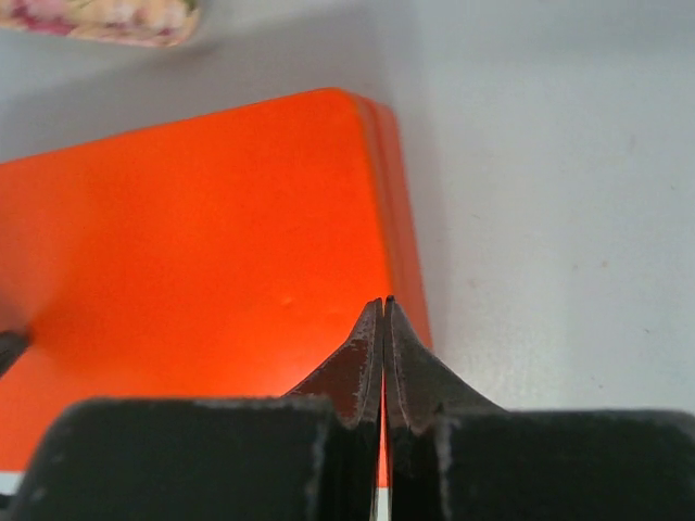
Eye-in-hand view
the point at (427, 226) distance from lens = 0.282 metres.
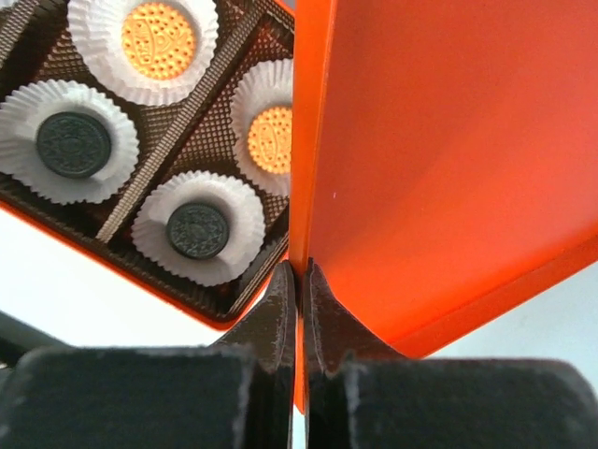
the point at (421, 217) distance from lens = 0.172 metres.
